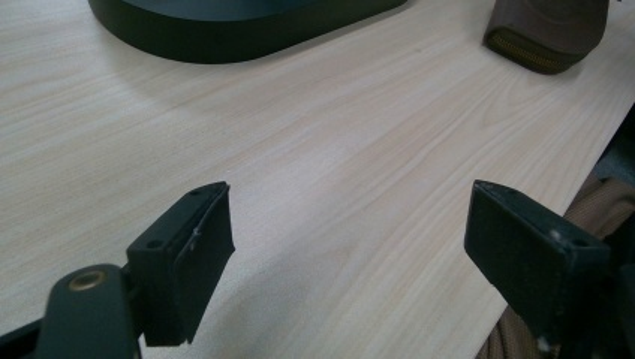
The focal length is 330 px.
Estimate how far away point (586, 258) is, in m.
0.062
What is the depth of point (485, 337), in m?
0.144
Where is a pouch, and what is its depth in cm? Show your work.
Location: (547, 33)
Edge pixels: (484, 37), (602, 37)
Apparent span = 602 - 484 = 118 px
True span ≈ 10.1 cm
Distance from the camera = focal length * true span / apparent span = 330 * 10.1 / 118 = 28.2 cm
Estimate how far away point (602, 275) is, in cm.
6.2
